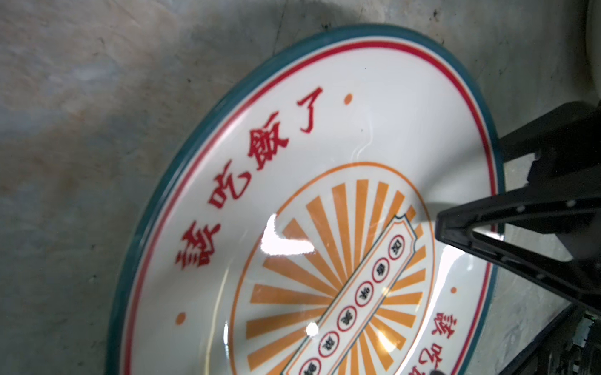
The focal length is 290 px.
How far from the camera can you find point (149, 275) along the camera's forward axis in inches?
2.71

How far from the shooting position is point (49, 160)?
0.255 ft

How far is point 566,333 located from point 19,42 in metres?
0.488

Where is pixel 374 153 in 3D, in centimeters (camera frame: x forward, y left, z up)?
(12.5, -3.1, 1.3)

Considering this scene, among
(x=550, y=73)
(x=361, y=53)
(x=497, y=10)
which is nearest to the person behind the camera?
(x=361, y=53)

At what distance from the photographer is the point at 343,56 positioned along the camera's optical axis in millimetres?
96

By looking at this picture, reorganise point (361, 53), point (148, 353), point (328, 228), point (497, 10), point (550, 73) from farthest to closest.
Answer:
point (550, 73)
point (497, 10)
point (328, 228)
point (361, 53)
point (148, 353)

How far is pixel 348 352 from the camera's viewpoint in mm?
135

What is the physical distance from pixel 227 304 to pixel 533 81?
0.286 metres

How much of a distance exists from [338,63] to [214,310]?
0.281 feet

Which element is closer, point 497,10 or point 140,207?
point 140,207

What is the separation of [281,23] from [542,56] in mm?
246

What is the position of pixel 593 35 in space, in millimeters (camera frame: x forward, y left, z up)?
(276, -253, 122)

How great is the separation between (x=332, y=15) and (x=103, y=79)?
94mm

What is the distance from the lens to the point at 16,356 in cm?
7.3

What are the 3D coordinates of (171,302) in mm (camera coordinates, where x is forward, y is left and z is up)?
(76, 36, -30)

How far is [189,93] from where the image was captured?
0.099 m

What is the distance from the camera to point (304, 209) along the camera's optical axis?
112mm

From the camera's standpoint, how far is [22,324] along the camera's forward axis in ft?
0.243

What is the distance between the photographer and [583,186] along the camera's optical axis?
0.113 metres

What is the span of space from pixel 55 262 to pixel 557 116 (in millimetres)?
226

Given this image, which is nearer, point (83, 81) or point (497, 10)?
point (83, 81)
